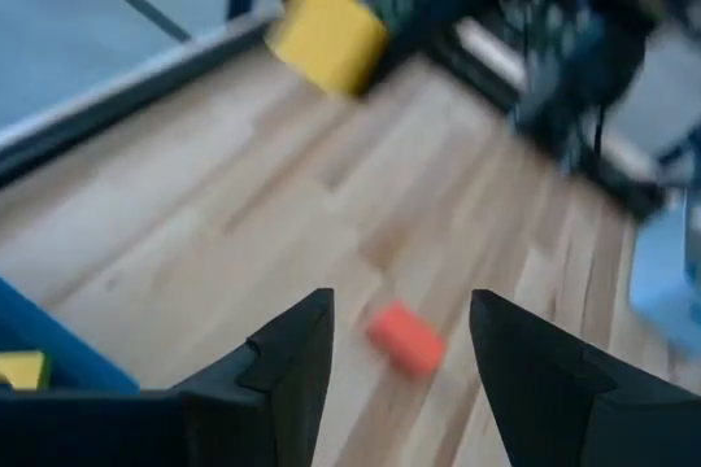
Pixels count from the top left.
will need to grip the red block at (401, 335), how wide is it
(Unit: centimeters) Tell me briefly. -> 4.3 centimetres, roughly.
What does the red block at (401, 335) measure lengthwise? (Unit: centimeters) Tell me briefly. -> Looks like 6.6 centimetres.
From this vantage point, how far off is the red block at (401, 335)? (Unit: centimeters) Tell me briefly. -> 35.4 centimetres.
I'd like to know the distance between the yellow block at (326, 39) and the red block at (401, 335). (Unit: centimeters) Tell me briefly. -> Roughly 26.1 centimetres in a straight line.
